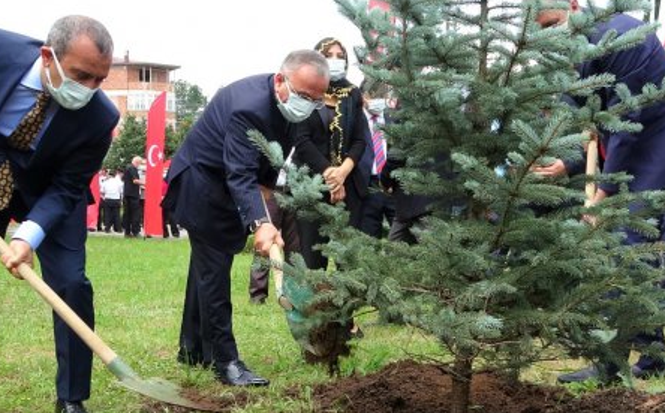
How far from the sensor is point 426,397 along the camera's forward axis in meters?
4.25

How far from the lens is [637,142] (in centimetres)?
485

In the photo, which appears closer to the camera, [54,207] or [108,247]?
[54,207]

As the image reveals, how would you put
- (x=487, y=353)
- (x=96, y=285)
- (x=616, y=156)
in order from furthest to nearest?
(x=96, y=285)
(x=616, y=156)
(x=487, y=353)

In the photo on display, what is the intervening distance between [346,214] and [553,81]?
0.85 m

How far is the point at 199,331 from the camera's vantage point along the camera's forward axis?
5663 mm

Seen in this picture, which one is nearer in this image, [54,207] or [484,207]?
[484,207]

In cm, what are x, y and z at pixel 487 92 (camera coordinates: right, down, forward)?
(51, -38, 304)

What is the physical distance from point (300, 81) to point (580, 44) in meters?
1.95

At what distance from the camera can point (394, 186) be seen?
687cm

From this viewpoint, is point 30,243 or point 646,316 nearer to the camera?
point 646,316

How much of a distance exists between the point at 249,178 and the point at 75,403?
4.63 ft

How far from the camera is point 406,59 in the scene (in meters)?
3.09

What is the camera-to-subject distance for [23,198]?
425 cm

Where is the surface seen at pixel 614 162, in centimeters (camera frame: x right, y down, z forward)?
(150, -23, 486)

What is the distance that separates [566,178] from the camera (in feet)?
10.7

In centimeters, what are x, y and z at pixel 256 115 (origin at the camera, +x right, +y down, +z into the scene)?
(-40, -48, 493)

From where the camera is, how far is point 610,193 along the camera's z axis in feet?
16.0

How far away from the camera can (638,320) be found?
3225 millimetres

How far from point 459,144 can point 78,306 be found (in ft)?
6.63

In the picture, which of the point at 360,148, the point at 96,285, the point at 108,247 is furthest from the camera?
the point at 108,247

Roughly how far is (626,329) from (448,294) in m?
0.70

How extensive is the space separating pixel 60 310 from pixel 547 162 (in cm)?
215
